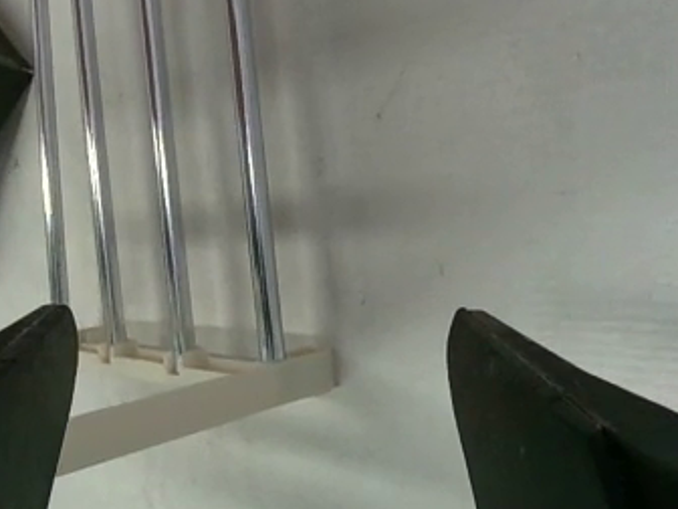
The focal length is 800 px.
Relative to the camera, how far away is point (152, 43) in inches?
13.84

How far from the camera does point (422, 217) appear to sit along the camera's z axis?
27.3 cm

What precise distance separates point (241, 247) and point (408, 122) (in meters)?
0.104

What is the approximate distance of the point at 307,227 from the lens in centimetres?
31.2

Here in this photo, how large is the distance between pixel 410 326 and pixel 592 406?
0.607ft

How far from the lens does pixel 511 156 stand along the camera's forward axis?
247 millimetres

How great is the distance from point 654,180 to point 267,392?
14.7 centimetres

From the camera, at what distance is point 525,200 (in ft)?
0.807

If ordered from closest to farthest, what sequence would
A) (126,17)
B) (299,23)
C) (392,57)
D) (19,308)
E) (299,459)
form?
(392,57)
(299,23)
(299,459)
(126,17)
(19,308)

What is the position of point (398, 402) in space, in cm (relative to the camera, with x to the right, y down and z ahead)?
(2.1, 5.3, 29.0)

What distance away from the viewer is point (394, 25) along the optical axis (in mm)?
271

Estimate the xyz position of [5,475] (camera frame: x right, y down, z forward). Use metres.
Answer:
(-0.046, 0.030, 0.106)

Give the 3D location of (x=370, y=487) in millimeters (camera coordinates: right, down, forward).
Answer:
(11, 87, 305)

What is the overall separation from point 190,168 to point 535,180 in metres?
0.174

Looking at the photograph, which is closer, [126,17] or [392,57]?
[392,57]

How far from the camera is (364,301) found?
11.66 inches

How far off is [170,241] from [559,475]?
27.3 centimetres

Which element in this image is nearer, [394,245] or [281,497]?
[394,245]

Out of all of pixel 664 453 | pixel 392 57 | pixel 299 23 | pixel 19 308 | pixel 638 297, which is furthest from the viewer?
pixel 19 308

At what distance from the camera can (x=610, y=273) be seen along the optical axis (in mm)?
231

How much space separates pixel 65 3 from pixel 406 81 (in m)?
0.246

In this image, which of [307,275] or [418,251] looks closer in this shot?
[418,251]

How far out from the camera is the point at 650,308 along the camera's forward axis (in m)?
0.224
